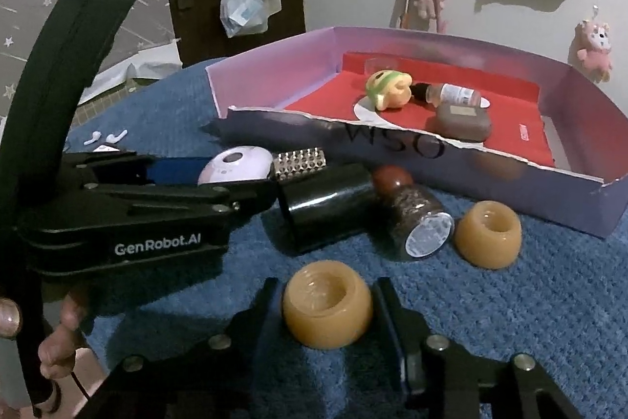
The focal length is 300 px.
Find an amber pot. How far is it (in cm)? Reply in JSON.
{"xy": [327, 303], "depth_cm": 11.2}
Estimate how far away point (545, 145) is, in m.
0.210
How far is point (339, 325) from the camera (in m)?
0.102
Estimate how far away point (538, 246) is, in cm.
13.6
